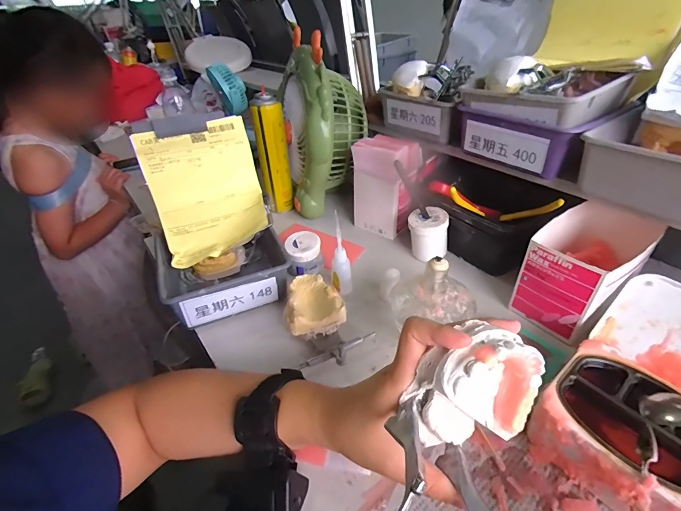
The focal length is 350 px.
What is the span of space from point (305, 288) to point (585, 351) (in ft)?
0.962

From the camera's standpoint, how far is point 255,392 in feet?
0.952

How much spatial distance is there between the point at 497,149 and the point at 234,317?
1.353ft

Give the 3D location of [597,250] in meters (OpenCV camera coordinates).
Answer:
(0.338, -0.007, 0.457)

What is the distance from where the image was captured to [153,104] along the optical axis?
1147 mm

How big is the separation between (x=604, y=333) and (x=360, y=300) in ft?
0.886

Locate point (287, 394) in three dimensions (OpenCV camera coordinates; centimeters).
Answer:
(-4.4, 11.4, 28.4)

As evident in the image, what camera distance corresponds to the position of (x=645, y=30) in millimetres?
428

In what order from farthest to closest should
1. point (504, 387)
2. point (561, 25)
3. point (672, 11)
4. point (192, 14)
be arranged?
point (192, 14)
point (561, 25)
point (672, 11)
point (504, 387)

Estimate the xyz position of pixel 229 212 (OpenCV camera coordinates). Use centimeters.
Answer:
(-16.9, -6.6, 52.6)

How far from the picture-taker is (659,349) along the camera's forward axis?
0.338m

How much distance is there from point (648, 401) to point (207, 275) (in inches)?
20.24

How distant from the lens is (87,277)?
2.842 ft

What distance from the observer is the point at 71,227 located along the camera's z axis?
0.801m

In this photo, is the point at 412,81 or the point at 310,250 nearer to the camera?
the point at 310,250

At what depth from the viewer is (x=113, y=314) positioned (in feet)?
3.034

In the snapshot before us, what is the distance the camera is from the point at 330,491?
0.290 metres

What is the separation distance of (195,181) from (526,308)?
0.481m

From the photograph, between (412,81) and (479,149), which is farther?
(412,81)

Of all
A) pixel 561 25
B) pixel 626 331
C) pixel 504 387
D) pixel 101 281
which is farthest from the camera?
pixel 101 281

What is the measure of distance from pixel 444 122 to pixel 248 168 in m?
0.307

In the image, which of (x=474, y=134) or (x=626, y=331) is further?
(x=474, y=134)

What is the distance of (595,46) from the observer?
0.474m
